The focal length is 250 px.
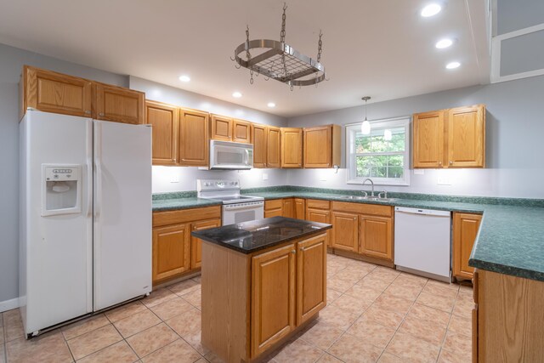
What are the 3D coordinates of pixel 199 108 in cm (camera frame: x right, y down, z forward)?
(-112, -113, 389)

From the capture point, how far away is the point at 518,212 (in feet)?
8.27

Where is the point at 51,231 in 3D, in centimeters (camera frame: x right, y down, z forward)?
(-183, 42, 209)

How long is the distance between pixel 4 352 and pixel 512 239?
3532mm

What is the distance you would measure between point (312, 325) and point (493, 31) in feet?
11.0

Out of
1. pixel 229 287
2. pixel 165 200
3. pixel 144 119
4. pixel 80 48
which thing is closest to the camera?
pixel 229 287

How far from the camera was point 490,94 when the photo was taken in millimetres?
3229

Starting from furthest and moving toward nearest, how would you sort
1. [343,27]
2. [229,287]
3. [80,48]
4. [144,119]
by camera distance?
1. [144,119]
2. [80,48]
3. [343,27]
4. [229,287]

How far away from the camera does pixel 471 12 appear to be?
184 cm

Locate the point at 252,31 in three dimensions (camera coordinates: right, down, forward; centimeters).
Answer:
(-17, -128, 213)

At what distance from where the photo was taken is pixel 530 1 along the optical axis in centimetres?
244

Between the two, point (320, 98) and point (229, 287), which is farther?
point (320, 98)

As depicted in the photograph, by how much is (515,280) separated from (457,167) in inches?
108

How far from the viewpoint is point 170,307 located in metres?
2.54

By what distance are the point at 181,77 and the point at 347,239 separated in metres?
3.31

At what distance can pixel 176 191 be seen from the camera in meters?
3.66

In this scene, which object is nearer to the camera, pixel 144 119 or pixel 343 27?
pixel 343 27

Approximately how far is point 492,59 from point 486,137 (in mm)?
963

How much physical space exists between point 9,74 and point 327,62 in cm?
314

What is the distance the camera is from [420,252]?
3.26 metres

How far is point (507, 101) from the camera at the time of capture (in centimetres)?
312

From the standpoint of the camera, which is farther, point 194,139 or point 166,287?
point 194,139

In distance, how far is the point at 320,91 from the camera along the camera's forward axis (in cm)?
371
